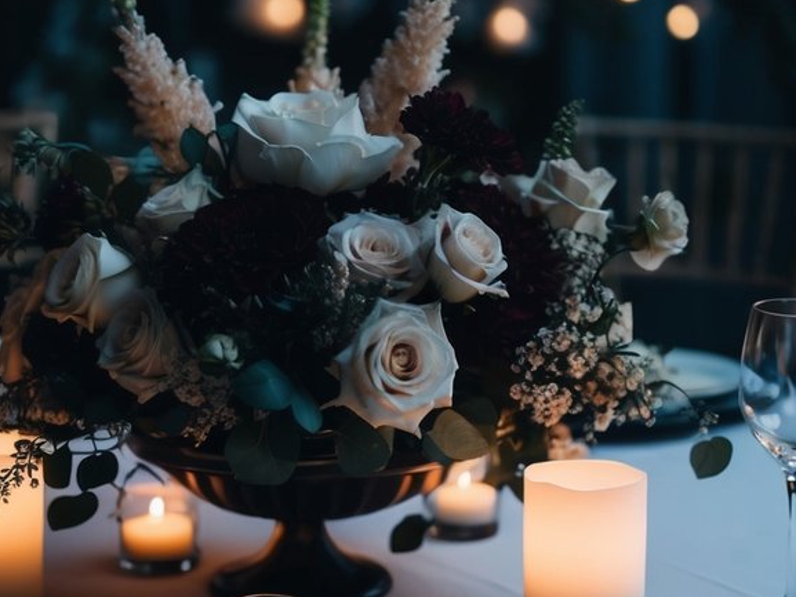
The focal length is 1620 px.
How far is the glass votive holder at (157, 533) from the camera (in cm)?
124.0
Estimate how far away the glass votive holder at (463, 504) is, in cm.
133.6
